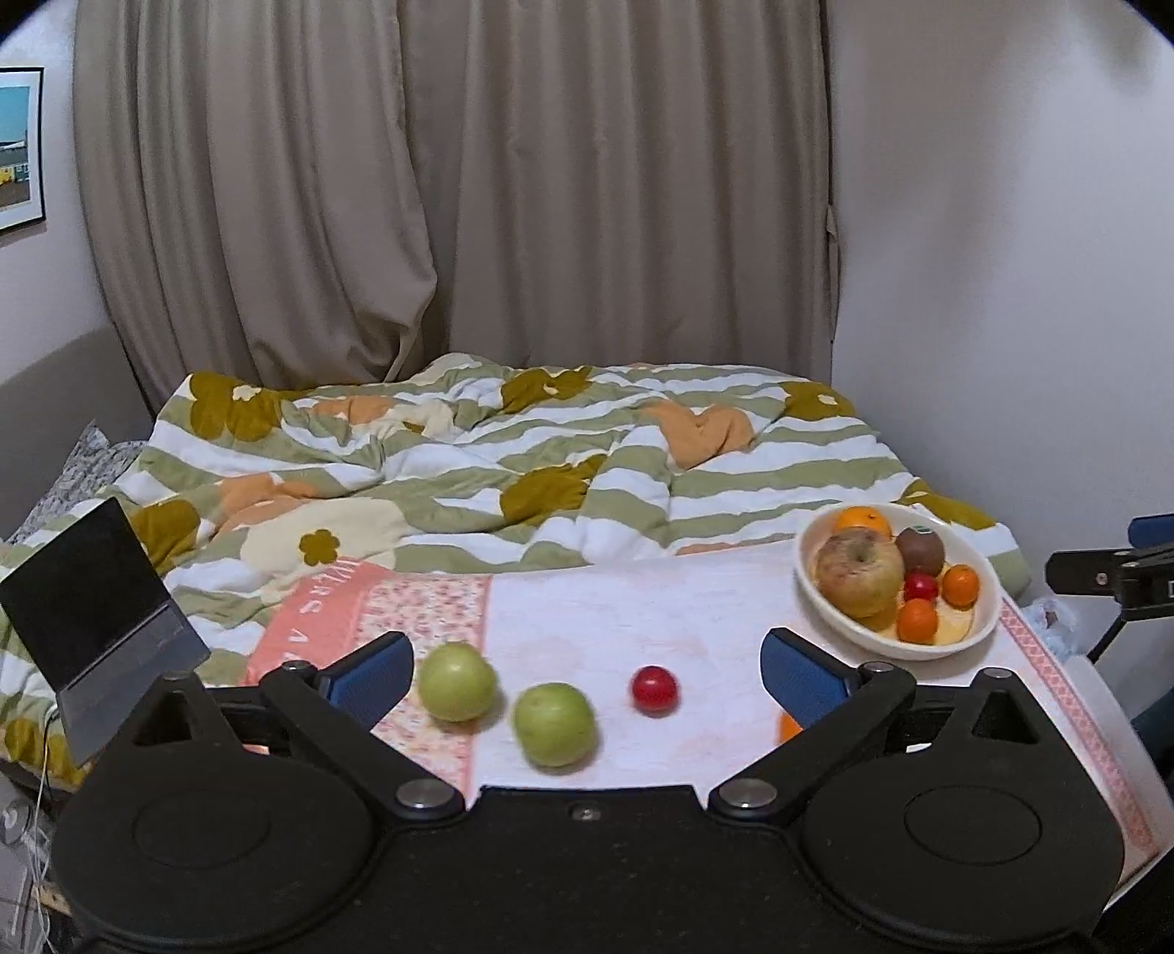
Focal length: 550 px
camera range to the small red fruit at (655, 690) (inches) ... 14
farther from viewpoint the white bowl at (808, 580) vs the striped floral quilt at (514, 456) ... striped floral quilt
